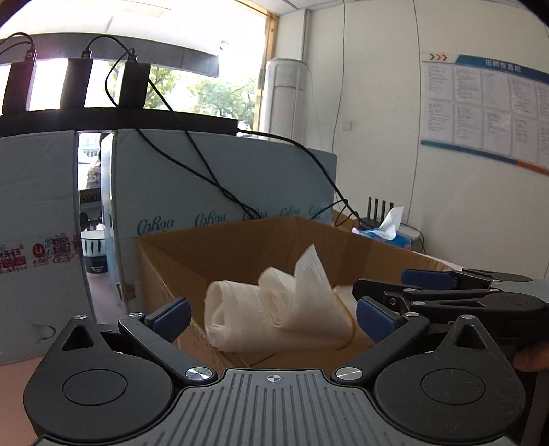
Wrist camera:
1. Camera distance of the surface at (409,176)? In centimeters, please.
168.7
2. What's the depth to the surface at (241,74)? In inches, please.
125.9
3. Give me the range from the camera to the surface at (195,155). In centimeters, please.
33.5
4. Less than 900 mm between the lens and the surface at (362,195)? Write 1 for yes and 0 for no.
0
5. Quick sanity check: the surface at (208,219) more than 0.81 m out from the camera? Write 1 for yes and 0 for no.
0
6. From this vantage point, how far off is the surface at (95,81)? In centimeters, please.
221.8
